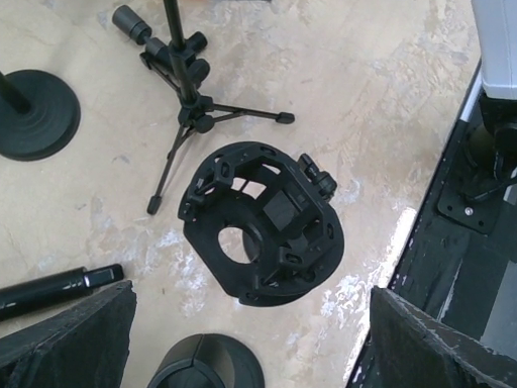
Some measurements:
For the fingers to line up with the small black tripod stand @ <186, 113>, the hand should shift 84 mm to the left.
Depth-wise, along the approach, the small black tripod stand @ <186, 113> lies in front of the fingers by 300 mm.
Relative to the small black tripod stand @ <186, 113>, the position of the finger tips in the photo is lower.
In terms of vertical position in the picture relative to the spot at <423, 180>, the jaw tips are further down.
